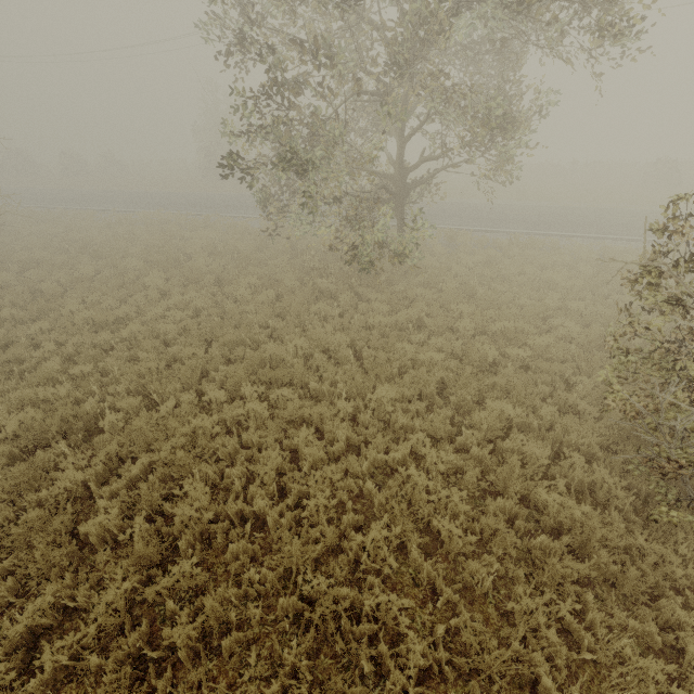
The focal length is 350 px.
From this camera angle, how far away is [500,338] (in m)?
9.09

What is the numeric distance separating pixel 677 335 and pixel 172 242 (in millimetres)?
18338

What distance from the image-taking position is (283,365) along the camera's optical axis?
8.08m

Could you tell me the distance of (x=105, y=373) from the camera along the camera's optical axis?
8227 mm

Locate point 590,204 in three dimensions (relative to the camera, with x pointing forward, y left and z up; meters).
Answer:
(23.27, -16.32, 9.56)

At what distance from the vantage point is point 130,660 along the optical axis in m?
3.74

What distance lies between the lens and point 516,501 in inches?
196

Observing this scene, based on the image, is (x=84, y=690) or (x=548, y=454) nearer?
(x=84, y=690)

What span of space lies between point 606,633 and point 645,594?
2.08 ft

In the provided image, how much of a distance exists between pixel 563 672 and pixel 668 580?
179 cm

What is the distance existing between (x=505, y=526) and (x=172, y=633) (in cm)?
425

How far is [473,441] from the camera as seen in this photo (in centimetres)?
612

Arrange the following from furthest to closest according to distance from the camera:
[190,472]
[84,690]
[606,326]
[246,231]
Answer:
1. [246,231]
2. [606,326]
3. [190,472]
4. [84,690]

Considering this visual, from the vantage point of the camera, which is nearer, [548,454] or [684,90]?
[548,454]

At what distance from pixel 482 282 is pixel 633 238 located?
31.2 feet

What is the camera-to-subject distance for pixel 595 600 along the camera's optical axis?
13.3ft

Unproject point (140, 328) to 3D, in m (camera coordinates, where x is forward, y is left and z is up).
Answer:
(9.88, 5.88, 0.54)

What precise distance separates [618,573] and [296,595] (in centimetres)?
394

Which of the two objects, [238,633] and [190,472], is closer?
[238,633]

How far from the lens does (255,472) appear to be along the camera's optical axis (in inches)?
216

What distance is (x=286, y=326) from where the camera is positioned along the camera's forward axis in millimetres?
9281

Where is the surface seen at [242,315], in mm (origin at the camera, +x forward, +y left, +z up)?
(10039, 3027, 925)

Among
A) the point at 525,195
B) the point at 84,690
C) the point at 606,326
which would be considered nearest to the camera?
the point at 84,690
